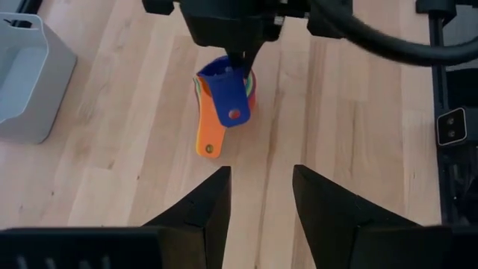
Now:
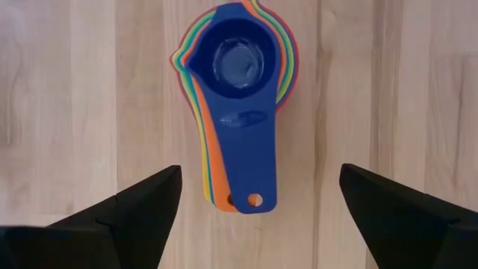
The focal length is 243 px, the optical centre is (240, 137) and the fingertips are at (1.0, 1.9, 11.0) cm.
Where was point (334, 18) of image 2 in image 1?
[286, 76]
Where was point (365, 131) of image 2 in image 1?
[300, 138]
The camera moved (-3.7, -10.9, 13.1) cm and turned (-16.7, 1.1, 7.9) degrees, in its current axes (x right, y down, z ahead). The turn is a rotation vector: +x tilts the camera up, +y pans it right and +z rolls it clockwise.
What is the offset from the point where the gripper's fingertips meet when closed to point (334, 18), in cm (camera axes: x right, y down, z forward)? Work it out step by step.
Match in image 1: (286, 76)
Lens distortion: small
Corrected for the turn = (286, 76) rotated by (16.7, -1.1, -7.9) degrees = (272, -14)
Parallax in x = 272 - 334 = -62 px
Pixels from centre = 272 - 240 = 32 px
Depth = (focal length * move right - pixels from centre * move ahead) / parallax = (243 * (-3.7) - 32 * 13.1) / (-62) = (-899.1 - 419.2) / (-62) = -1318.3 / (-62) = 21.3 cm
Right of the camera = (x - centre x) * depth / focal length = (334 - 240) * 21.3 / 243 = 8.2 cm
Down from the camera = (y - centre y) * depth / focal length = (18 - 137) * 21.3 / 243 = -10.4 cm
From the fingertips = (right, down, depth) - fingertips = (8.2, -10.4, 21.3) - (1.0, 1.9, 11.0) = (7.2, -12.3, 10.3) cm
Between the fingers? no
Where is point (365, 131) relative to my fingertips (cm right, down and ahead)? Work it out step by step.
Match in image 1: (300, 138)
Lens distortion: small
Corrected for the turn = (300, 138) rotated by (16.7, -1.1, -7.9) degrees = (292, 57)
Parallax in y = 57 - 131 = -74 px
Pixels from centre = 57 - 137 = -80 px
Depth = (focal length * move down - pixels from centre * move ahead) / parallax = (243 * (-10.9) - (-80) * 13.1) / (-74) = (-2648.7 - (-1048)) / (-74) = -1600.7 / (-74) = 21.6 cm
Right of the camera = (x - centre x) * depth / focal length = (365 - 240) * 21.6 / 243 = 11.1 cm
Down from the camera = (y - centre y) * depth / focal length = (131 - 137) * 21.6 / 243 = -0.5 cm
From the fingertips = (right, down, depth) - fingertips = (11.1, -0.5, 21.6) - (1.0, 1.9, 11.0) = (10.1, -2.4, 10.6) cm
Between the fingers? no
